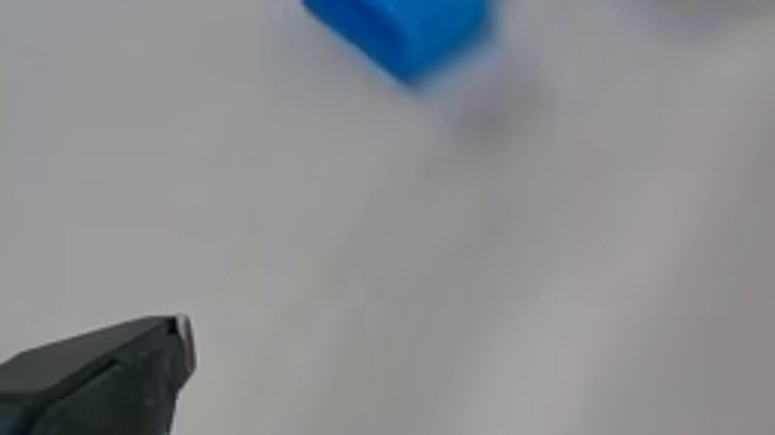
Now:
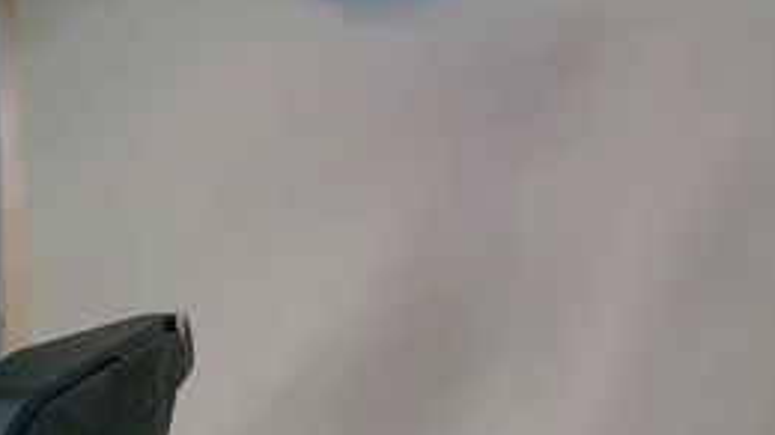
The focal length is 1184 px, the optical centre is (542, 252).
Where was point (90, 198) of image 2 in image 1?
out of view
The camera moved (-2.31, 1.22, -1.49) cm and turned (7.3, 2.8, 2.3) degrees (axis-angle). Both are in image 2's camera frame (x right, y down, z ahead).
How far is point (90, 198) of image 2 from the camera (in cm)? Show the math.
Match in image 1: out of view, so can't triangulate
Depth: about 21.3 cm
